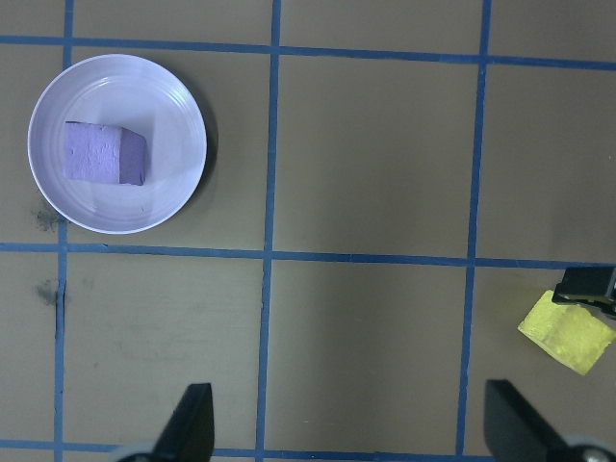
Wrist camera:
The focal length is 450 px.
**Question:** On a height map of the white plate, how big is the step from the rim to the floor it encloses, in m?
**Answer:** 0.02 m

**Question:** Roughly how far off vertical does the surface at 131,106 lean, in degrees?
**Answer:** 88 deg

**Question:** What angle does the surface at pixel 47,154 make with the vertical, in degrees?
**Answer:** 52 deg

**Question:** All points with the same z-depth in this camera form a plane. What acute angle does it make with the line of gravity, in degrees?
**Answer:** 88 deg

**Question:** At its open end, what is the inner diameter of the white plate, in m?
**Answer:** 0.19 m

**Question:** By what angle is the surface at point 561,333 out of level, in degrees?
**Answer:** 3 deg

